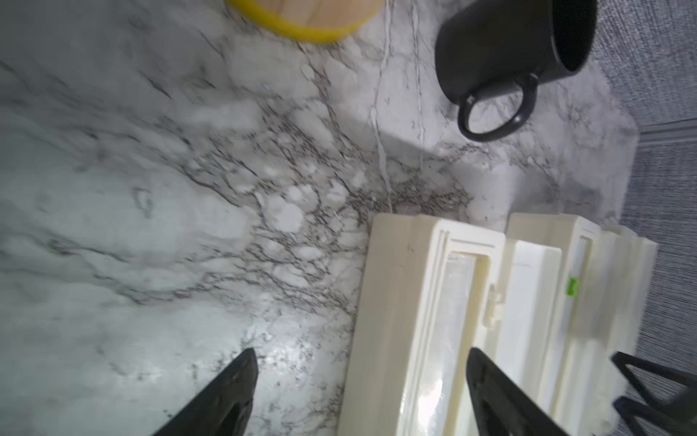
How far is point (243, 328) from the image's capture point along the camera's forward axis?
0.180 metres

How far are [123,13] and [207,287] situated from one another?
0.146 metres

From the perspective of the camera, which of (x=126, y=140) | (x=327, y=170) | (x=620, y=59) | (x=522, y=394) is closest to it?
(x=522, y=394)

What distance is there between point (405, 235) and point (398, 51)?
151 mm

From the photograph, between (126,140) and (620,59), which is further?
(620,59)

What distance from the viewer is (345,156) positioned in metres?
0.199

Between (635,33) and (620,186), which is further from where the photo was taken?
(620,186)

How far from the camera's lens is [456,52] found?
0.211 m

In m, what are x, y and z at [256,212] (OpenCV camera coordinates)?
(-0.064, -0.003, 0.174)

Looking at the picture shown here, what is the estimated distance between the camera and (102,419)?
14.6 cm

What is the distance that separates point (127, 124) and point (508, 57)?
25.6 cm

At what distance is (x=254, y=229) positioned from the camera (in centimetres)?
17.5

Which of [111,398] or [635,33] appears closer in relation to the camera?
[111,398]

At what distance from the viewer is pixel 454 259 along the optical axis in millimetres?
180

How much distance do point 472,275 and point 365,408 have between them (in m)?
0.136

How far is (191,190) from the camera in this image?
0.153m

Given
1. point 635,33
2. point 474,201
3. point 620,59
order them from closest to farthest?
point 474,201 → point 635,33 → point 620,59

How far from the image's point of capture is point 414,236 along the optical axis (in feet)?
0.551

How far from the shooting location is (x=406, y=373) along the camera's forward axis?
161 millimetres

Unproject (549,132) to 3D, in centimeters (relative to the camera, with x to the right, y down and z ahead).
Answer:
(31.0, -12.3, 36.7)

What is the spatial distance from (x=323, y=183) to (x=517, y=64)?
17.2 centimetres

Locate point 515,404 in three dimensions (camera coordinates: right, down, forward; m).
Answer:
(0.048, 0.050, 0.068)

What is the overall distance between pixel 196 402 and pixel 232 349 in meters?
0.123
